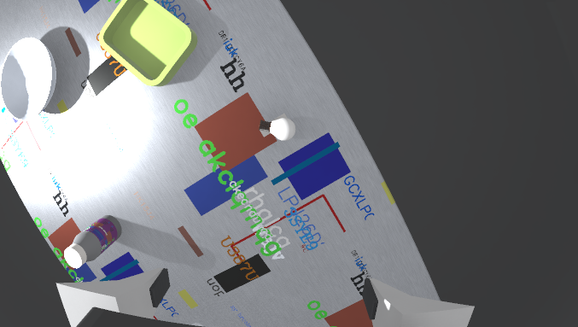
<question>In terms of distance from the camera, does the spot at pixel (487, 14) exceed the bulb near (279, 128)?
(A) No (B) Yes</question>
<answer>(B) Yes</answer>
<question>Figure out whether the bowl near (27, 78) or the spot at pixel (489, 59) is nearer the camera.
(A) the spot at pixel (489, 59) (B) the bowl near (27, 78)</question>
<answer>(B) the bowl near (27, 78)</answer>
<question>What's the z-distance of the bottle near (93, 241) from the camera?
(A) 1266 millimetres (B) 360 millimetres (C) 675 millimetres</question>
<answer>(B) 360 millimetres</answer>
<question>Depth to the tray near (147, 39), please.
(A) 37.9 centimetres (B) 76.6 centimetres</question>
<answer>(A) 37.9 centimetres</answer>
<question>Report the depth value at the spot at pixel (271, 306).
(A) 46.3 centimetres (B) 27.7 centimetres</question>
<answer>(A) 46.3 centimetres</answer>
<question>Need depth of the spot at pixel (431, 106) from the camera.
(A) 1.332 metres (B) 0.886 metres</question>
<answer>(A) 1.332 metres</answer>
